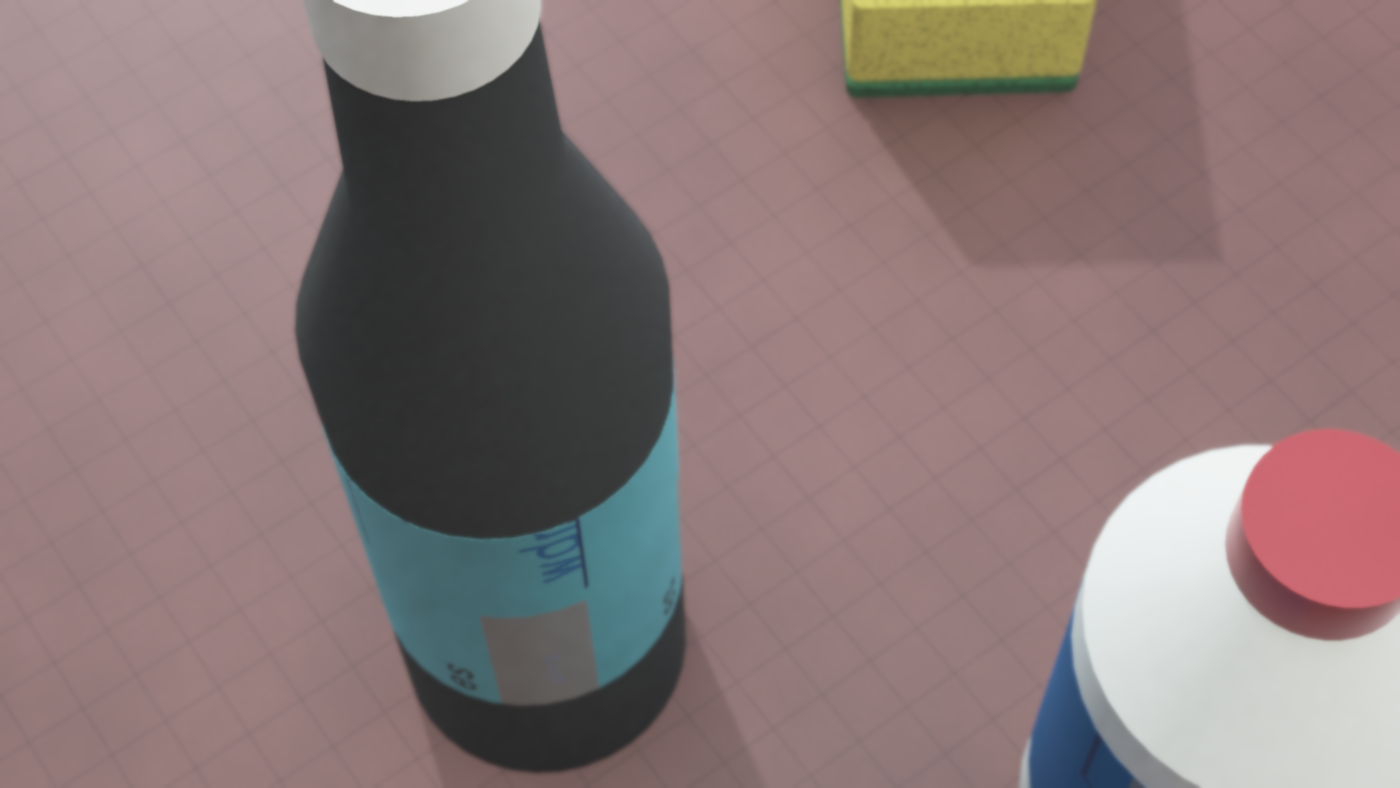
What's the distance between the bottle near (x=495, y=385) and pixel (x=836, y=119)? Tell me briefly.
I'd say 230 millimeters.

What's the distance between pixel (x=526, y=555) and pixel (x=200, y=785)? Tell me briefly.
I'd say 132 millimeters.

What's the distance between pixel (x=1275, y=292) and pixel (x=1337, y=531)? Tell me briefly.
I'd say 187 millimeters.

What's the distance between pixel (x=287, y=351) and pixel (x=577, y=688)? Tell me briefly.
I'd say 130 millimeters.

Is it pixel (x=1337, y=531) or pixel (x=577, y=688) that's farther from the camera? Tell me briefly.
Pixel (x=577, y=688) is the farther one.

